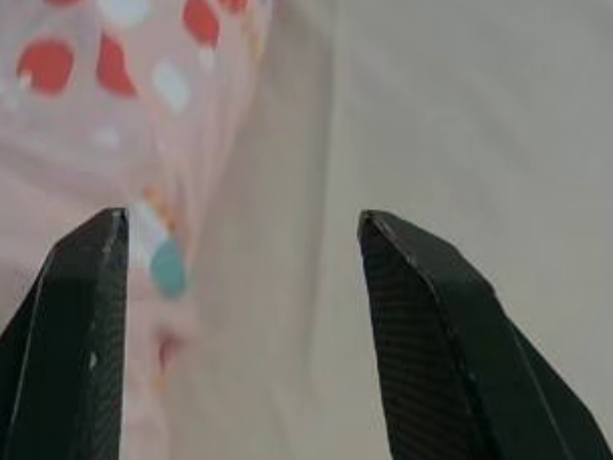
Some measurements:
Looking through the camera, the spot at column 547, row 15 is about 54cm away.
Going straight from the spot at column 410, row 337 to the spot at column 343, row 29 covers 42cm.
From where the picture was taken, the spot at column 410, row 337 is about 10cm away.
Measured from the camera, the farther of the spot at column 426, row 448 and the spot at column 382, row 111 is the spot at column 382, row 111.
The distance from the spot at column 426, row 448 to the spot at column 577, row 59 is 48cm.
